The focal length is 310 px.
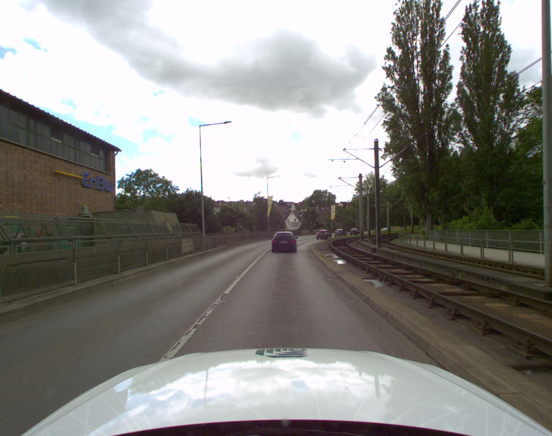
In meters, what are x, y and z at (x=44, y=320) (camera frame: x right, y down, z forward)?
(-4.07, 1.78, 5.46)

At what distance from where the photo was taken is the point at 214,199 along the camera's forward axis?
2026 inches

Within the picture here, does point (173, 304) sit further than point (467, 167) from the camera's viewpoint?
No

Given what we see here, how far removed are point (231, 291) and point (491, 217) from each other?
2608 cm

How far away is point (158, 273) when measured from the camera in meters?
11.3

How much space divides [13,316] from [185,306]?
288cm

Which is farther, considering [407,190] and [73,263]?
[407,190]

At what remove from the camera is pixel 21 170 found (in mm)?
17815

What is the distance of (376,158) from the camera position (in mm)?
20330

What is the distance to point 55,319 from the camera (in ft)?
18.2

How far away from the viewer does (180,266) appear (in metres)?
13.6

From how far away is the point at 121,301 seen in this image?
6887 mm

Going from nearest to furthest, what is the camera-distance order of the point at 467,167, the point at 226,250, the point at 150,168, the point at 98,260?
the point at 98,260, the point at 226,250, the point at 467,167, the point at 150,168

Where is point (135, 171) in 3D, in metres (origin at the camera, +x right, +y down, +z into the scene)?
(-21.79, -7.02, 48.78)

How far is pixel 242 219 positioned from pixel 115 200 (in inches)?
1163

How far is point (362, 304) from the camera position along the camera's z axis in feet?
21.2

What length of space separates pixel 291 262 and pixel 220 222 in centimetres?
4086

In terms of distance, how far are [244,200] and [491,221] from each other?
4579 cm

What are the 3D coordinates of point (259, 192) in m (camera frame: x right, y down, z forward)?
(-3.57, -5.12, 64.94)

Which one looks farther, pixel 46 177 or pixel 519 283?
pixel 46 177

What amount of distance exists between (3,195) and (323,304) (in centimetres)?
1855

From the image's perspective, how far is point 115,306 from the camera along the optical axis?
255 inches

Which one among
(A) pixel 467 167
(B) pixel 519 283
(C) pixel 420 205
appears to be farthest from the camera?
(C) pixel 420 205
